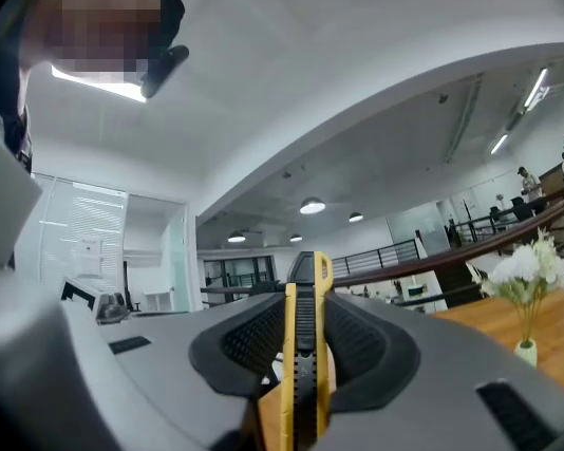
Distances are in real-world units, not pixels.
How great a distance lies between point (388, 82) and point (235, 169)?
1.80 metres

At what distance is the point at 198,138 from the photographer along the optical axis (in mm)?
2678

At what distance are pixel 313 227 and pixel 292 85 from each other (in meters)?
6.03

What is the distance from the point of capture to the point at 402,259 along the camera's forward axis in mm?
5373

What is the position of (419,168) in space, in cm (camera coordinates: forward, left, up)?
(421.2, -483.4, 199.9)

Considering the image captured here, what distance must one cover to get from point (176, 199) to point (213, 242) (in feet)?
9.94

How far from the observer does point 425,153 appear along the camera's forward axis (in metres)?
3.47

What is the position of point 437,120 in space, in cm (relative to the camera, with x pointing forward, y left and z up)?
(228.3, -365.4, 249.9)

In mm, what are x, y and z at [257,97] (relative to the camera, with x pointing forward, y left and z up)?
(1900, 404, 1806)

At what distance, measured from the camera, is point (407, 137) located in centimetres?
295.3

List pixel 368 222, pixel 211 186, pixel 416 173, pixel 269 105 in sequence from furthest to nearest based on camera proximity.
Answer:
pixel 368 222 > pixel 416 173 > pixel 211 186 > pixel 269 105

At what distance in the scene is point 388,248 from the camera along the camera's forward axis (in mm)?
5778

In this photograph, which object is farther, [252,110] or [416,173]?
[416,173]

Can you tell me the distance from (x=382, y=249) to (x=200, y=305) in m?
6.57

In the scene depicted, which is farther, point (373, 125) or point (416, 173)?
point (416, 173)

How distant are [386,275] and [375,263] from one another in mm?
6374

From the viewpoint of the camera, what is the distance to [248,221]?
586.1 centimetres

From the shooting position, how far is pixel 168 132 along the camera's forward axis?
7.708 ft

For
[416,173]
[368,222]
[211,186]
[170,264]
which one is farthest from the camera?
[368,222]

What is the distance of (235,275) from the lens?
6.69 meters

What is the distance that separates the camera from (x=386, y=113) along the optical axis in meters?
2.36

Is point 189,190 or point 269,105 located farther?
point 189,190

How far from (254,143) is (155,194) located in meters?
1.72
